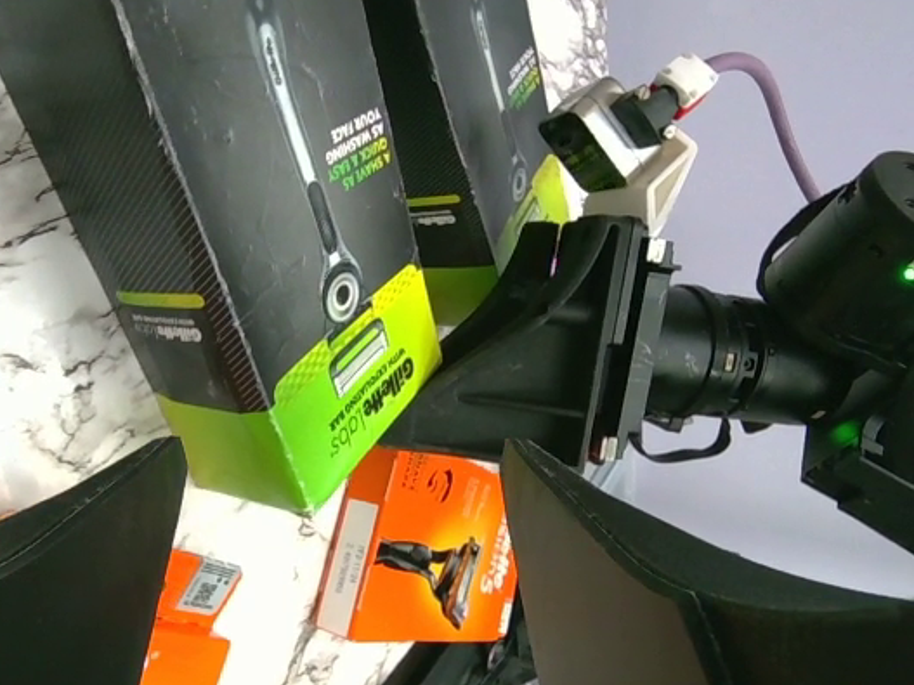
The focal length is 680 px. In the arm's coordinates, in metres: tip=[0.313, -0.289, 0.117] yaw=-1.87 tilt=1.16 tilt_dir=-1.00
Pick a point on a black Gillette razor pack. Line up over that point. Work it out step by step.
Black Gillette razor pack: at (195, 85)
Spot straight below the gripper: (75, 416)
Error right in the image ≈ 0.000 m
Error up in the image ≈ 0.087 m
Image right, in the arm's axes = (cos(yaw), sin(yaw)) = (cos(-1.87), sin(-1.87)) = (-0.295, -0.956)
Image up, in the arm's axes = (-sin(yaw), cos(yaw)) = (0.956, -0.295)
Move = error right * image right + error up * image up = 0.000 * (-0.295, -0.956) + 0.087 * (0.956, -0.295) = (0.083, -0.026) m
Goal = tip + move = (0.313, -0.289) + (0.083, -0.026) = (0.396, -0.315) m
Length of the move = sqrt(0.083^2 + (-0.026)^2) = 0.087 m
Lined up before moving (within 0.02 m)? 0.087 >= 0.02, so no
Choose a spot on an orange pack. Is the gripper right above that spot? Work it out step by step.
Orange pack: at (422, 569)
Spot straight below the gripper: (75, 416)
Error right in the image ≈ 0.177 m
Error up in the image ≈ -0.103 m
Image right, in the arm's axes = (cos(yaw), sin(yaw)) = (cos(-1.87), sin(-1.87)) = (-0.295, -0.956)
Image up, in the arm's axes = (-sin(yaw), cos(yaw)) = (0.956, -0.295)
Move = error right * image right + error up * image up = 0.177 * (-0.295, -0.956) + (-0.103) * (0.956, -0.295) = (-0.151, -0.139) m
Goal = tip + move = (0.313, -0.289) + (-0.151, -0.139) = (0.162, -0.428) m
Length of the move = sqrt((-0.151)^2 + (-0.139)^2) = 0.205 m
Lined up (within 0.02 m)? 0.205 >= 0.02, so no
